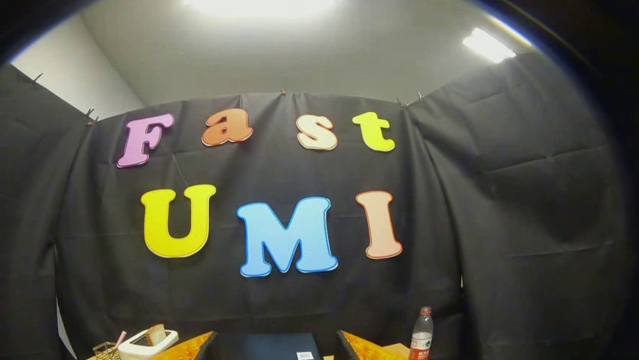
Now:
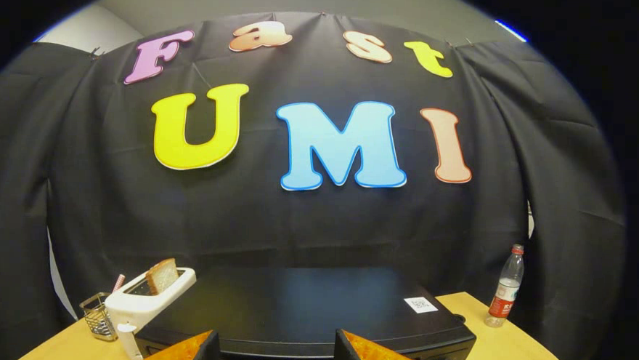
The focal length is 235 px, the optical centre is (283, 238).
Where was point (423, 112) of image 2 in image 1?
[358, 197]
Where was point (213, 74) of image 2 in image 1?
[188, 170]
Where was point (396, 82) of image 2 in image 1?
[338, 169]
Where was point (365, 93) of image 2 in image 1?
[308, 187]
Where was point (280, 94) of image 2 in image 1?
[241, 192]
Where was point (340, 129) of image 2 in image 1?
[285, 226]
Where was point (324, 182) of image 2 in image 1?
[273, 270]
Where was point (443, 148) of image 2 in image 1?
[374, 228]
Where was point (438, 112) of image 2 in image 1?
[373, 194]
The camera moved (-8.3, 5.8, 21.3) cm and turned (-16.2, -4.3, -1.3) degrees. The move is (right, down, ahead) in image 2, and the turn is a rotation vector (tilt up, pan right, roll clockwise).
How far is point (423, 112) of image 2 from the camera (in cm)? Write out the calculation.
Same point in image 1: (358, 197)
Lens distortion: too large to triangulate
Depth ~ 51.8 cm
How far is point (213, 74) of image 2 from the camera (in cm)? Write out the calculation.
Same point in image 1: (188, 170)
Lens distortion: too large to triangulate
Depth ~ 52.1 cm
